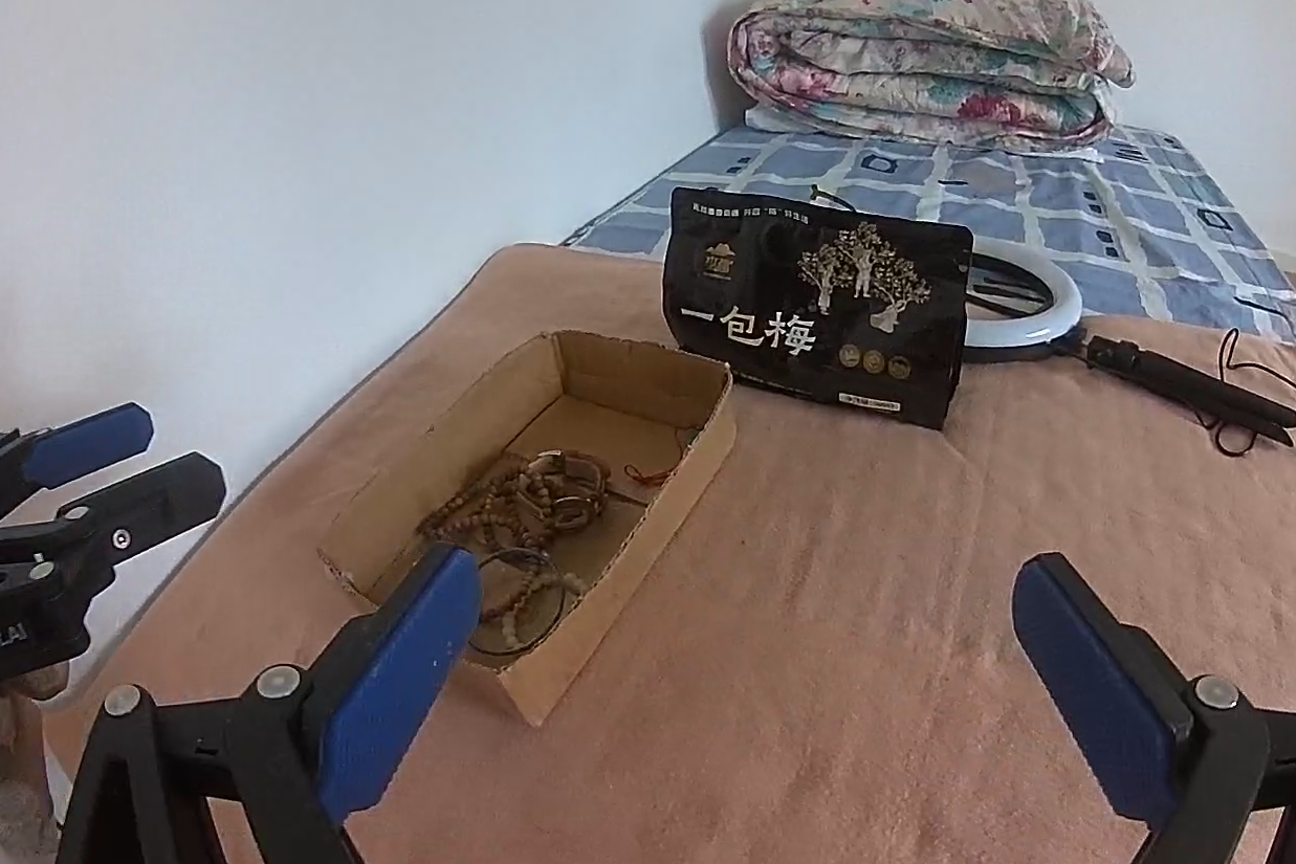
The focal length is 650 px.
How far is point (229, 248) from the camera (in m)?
0.40
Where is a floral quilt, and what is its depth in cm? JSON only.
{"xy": [971, 60], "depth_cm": 100.3}
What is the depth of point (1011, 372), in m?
0.51
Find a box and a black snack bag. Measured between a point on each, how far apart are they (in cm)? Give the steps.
Box: pixel (610, 400), depth ≈ 49.8 cm
Black snack bag: pixel (831, 306), depth ≈ 46.8 cm
Difference in the image plane ≈ 18.3 cm
Depth difference = 49.8 - 46.8 = 3.0 cm
Total distance = sqrt(difference in the image plane^2 + depth difference^2) = sqrt(18.3^2 + 3.0^2) = 18.5 cm
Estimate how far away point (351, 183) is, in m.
0.51
